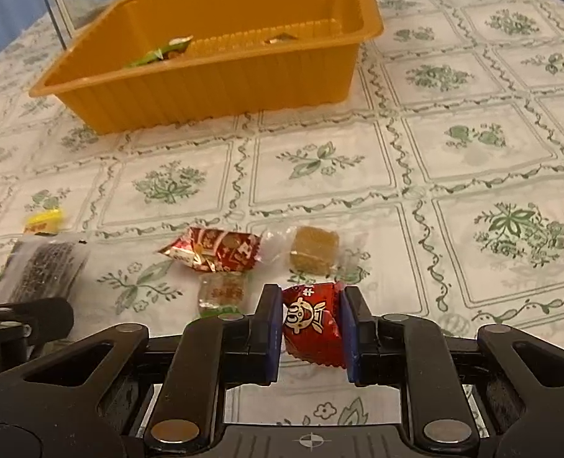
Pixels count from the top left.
Input: What's the range from the camera to the spot at pixel (170, 412)?
Output: Measured from the camera, the spot at pixel (170, 412) is 2.5 in away.
Input: Along the viewing direction, how far away is the red wrapped candy at (312, 331)?
Output: The range from the camera to the red wrapped candy at (312, 331) is 5.2 in.
Input: In this image, is the spot at pixel (241, 4) over 20 in away from the camera? (yes/no)
Output: no
Input: Say the depth of the spot at pixel (104, 249).
Output: The z-distance from the camera to the spot at pixel (104, 249) is 10.3 in.
Input: Am I right that the spot at pixel (215, 330) is closer to the camera than the spot at pixel (472, 77), or not? (yes/no)
Output: yes
